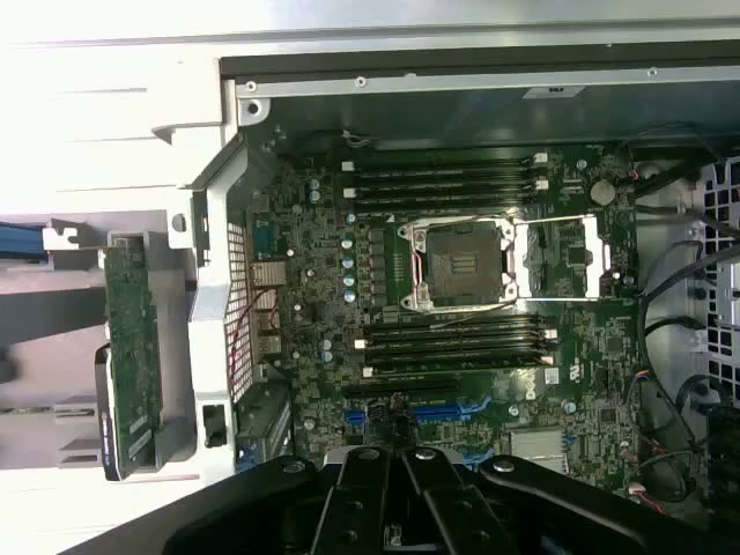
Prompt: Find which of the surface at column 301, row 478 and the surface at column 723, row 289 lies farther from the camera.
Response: the surface at column 723, row 289

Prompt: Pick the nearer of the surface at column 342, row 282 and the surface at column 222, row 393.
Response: the surface at column 222, row 393

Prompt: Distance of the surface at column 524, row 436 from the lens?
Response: 14.3 in

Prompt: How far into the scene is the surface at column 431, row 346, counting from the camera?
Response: 14.2 in

